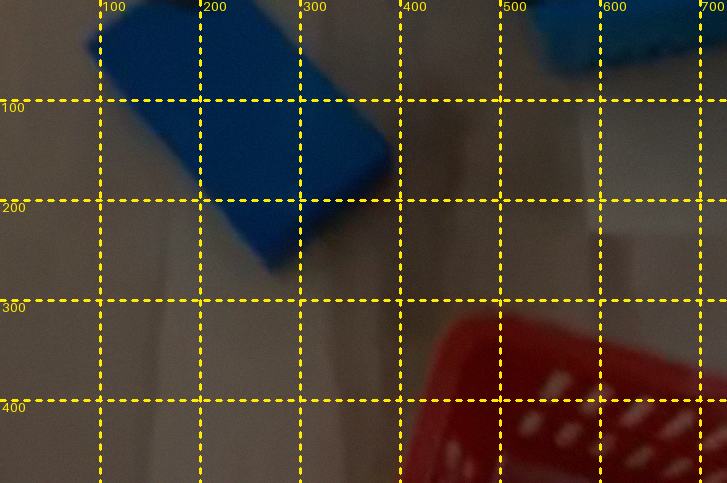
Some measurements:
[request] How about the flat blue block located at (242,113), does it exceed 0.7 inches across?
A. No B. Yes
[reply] B
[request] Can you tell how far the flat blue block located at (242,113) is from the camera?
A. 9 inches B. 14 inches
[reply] A
